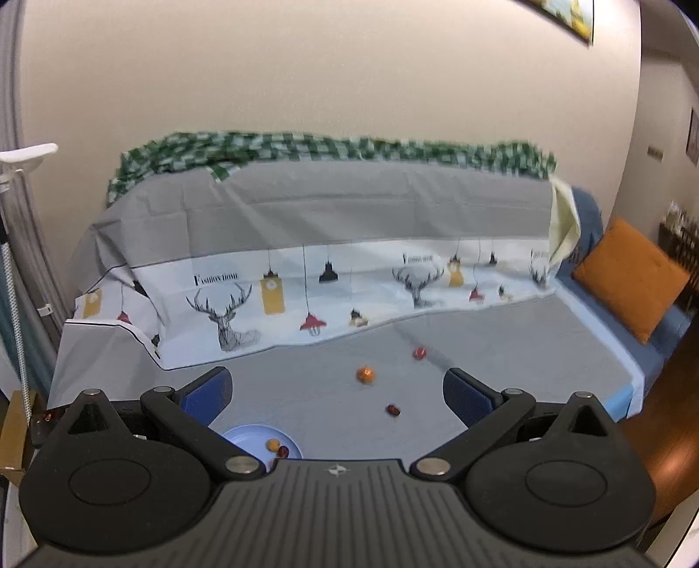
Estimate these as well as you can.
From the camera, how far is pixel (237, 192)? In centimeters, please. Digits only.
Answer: 79.2
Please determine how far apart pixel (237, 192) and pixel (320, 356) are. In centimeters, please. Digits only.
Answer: 48.6
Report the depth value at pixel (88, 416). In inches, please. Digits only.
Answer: 2.8
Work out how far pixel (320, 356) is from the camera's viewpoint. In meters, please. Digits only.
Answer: 0.851
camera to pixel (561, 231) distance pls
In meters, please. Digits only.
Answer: 1.156
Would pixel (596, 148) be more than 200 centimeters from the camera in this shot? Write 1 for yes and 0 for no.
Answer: 0
